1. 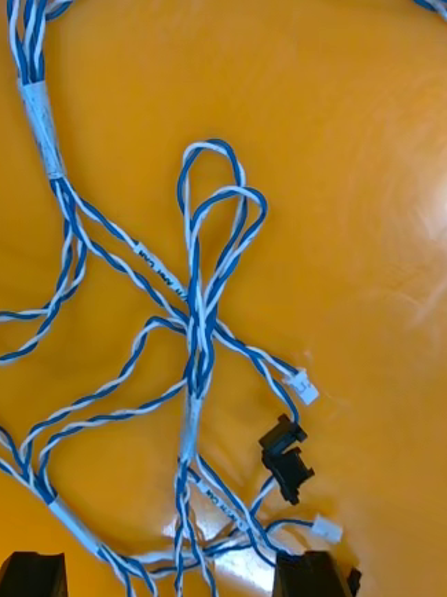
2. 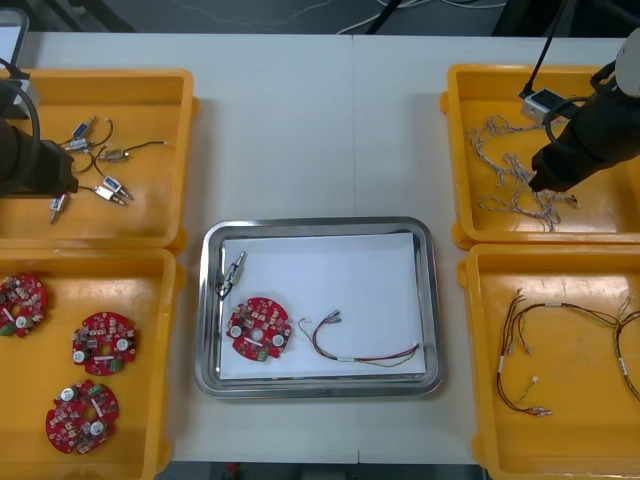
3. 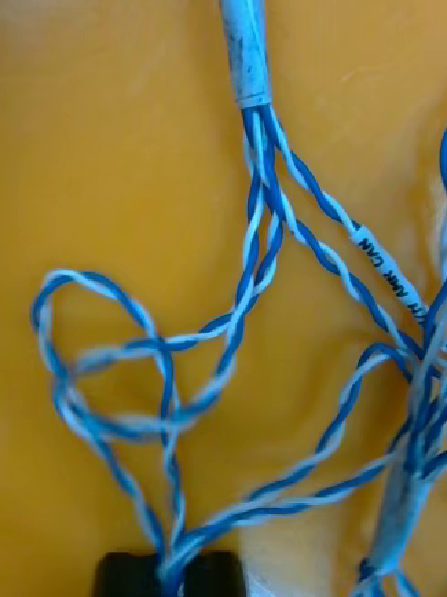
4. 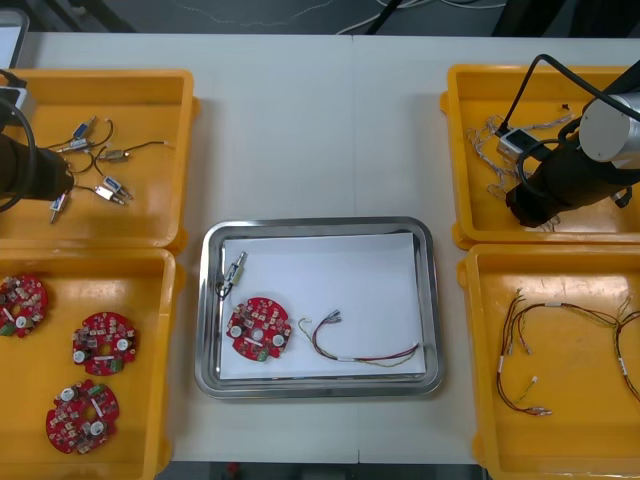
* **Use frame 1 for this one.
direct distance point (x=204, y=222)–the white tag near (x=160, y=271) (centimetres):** 1.5
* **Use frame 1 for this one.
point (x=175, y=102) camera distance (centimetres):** 11.6
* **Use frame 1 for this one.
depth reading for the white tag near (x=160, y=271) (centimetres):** 12.7
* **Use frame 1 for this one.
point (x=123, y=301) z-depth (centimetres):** 13.2
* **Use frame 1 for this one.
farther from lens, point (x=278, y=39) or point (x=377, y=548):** point (x=377, y=548)
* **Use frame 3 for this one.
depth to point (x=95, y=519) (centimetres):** 9.6
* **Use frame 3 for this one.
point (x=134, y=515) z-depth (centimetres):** 9.6
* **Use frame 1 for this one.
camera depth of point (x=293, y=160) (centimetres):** 12.2
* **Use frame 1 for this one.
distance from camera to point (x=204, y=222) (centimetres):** 12.5
